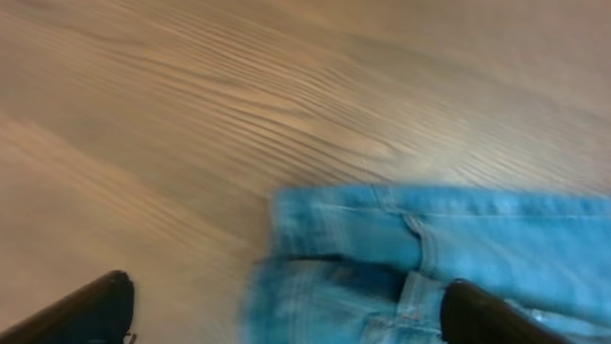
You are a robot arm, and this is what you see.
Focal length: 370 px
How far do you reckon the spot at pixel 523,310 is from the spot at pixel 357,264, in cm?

Roughly 12.2cm.

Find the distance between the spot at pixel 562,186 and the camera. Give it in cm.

Roughly 28.2cm.

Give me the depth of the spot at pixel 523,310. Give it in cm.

Roughly 27.6cm.

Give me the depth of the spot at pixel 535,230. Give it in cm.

Roughly 28.1cm.

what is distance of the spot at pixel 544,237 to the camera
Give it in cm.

Roughly 28.0cm.

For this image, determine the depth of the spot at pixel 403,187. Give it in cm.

Roughly 29.5cm.

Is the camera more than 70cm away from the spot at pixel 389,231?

No.

